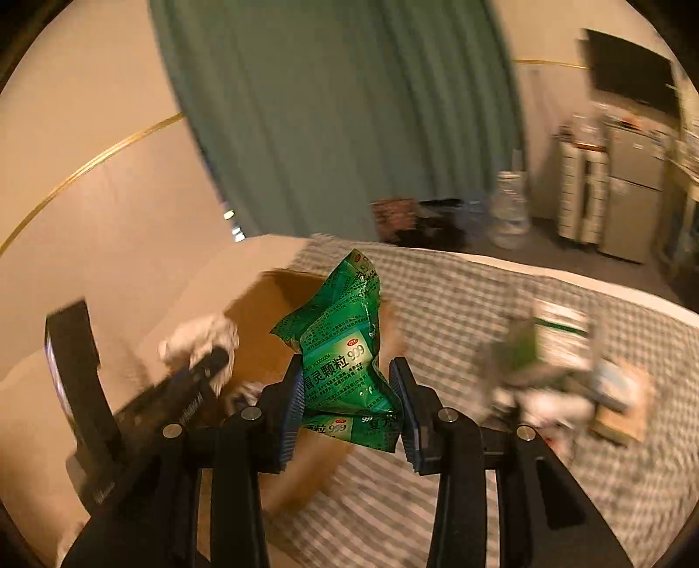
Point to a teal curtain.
(350,109)
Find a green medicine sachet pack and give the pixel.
(341,345)
